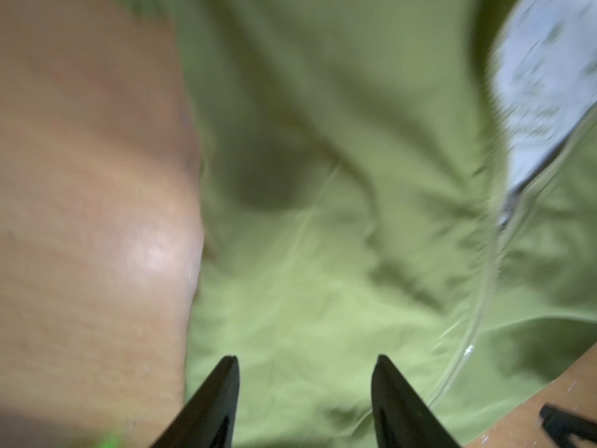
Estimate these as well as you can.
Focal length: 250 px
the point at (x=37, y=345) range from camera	15.9 cm
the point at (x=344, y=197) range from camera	15.3 cm
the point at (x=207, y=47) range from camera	13.8 cm
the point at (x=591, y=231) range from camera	19.7 cm
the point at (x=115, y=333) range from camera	16.8 cm
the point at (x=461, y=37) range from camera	14.8 cm
